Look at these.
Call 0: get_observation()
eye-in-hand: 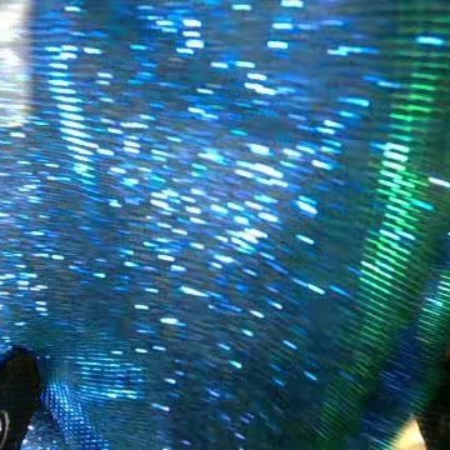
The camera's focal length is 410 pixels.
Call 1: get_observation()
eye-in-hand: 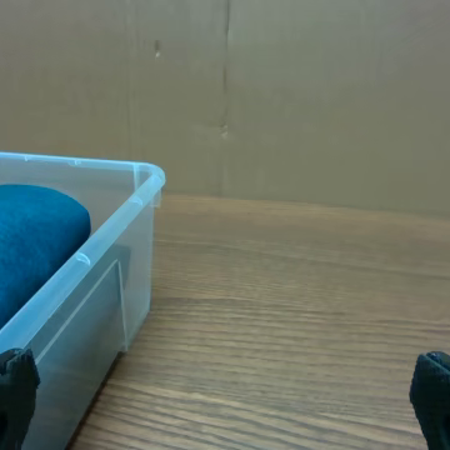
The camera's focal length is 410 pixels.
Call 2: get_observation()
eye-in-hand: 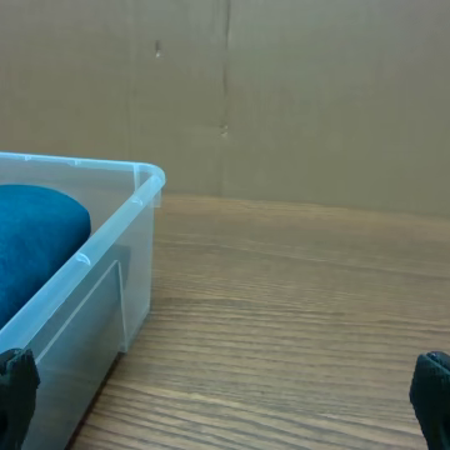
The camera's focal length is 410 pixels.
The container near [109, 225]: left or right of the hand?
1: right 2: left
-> 2
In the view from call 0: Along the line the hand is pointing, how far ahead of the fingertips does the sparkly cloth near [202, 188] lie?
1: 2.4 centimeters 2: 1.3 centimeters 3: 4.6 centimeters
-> 2
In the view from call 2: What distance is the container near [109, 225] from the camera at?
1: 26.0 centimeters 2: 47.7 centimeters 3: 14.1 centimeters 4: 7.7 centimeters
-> 1
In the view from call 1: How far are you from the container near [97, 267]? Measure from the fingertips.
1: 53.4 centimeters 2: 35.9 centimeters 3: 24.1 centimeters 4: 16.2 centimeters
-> 4
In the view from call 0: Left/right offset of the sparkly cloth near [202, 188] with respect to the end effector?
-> 0.5 centimeters left.
